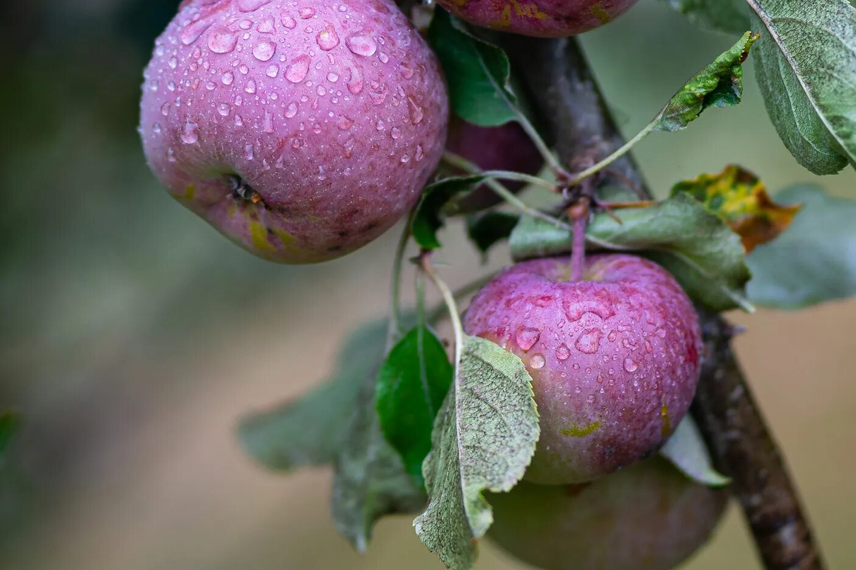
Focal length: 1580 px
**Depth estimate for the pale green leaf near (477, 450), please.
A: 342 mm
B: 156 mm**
A

